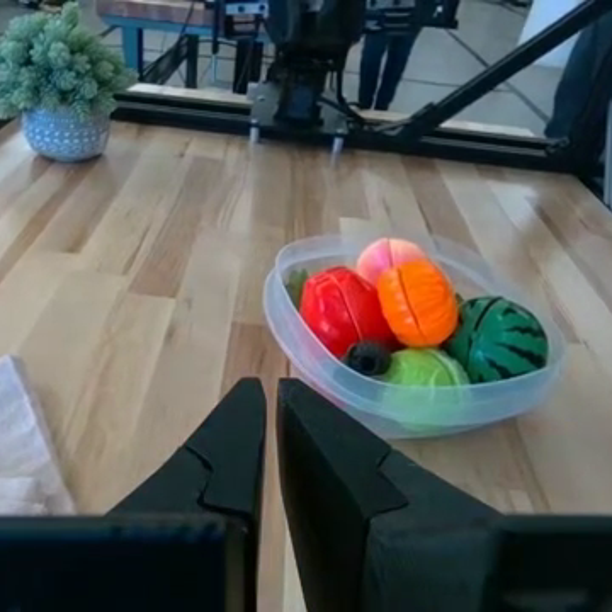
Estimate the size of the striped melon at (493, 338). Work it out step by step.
True size ≈ 5.5 cm
Endpoints: (446, 346), (543, 330)
Size in the image = √((543 − 446)² + (346 − 330)²) = 98 px
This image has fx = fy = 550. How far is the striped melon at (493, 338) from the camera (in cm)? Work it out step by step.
Distance = focal length × true size ÷ size in the image = 550 × 5.5 ÷ 98 = 30.9 cm
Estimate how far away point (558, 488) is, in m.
0.303
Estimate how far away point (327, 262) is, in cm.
41.4
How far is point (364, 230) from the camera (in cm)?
54.0
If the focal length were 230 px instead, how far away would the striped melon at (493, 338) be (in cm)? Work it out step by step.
Distance = focal length × true size ÷ size in the image = 230 × 5.5 ÷ 98 = 12.9 cm
